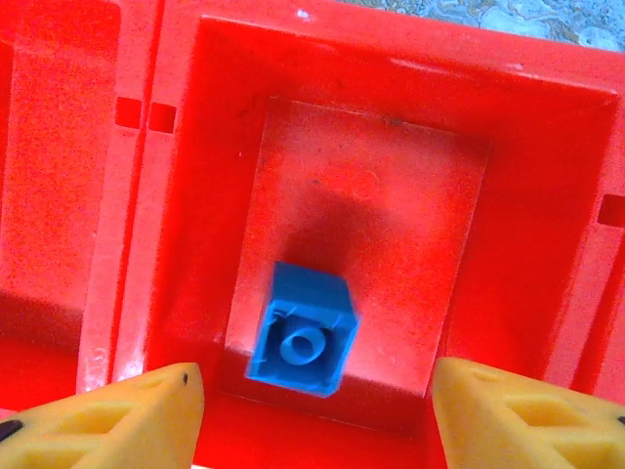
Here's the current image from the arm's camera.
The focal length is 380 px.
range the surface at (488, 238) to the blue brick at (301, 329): 0.08 m.
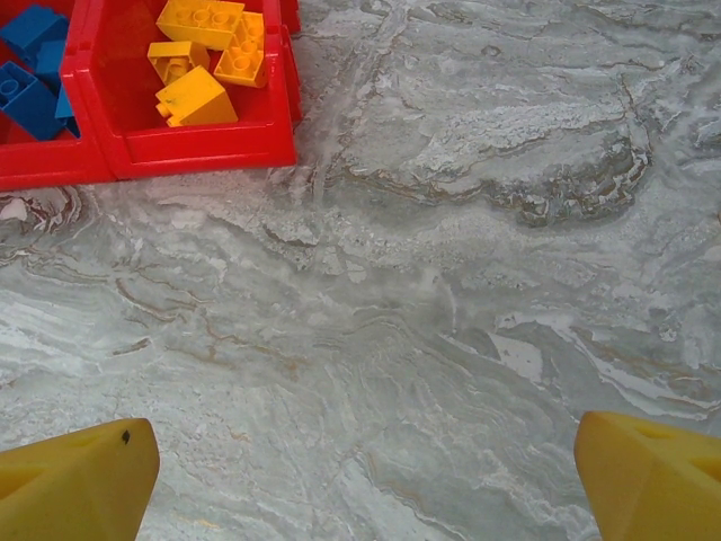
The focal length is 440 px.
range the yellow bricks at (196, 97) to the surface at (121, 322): 0.16 m.
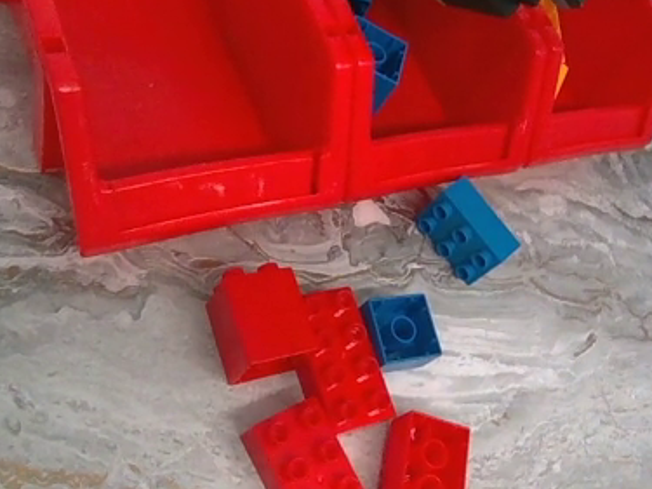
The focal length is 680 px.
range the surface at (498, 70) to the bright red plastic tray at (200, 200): 0.19 m.
